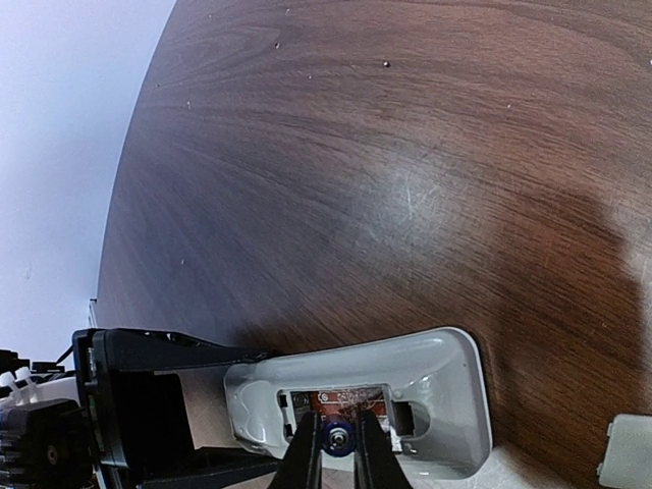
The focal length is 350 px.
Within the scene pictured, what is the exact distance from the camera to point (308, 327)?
0.154m

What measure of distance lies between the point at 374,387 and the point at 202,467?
10.5 centimetres

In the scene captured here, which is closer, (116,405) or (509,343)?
(509,343)

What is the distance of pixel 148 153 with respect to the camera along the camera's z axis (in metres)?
0.362

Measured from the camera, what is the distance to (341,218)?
147 mm

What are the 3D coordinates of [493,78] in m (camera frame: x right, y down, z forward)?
(0.058, -0.058, 0.104)

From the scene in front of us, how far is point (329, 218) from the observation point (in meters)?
0.152

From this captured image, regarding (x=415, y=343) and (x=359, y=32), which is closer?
(x=415, y=343)

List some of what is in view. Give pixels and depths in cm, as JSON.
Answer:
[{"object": "remote control", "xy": [428, 372], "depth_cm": 9.6}]

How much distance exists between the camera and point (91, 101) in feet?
1.463

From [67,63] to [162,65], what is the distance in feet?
0.678

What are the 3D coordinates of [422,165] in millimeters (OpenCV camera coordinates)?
(33, -28, 122)

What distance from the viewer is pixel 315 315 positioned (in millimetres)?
152

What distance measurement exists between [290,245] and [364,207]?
0.151 feet

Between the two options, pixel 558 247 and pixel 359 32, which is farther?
pixel 359 32

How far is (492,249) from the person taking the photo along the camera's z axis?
102 mm

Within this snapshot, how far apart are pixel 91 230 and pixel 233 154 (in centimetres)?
49.2

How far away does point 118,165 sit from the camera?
492 millimetres
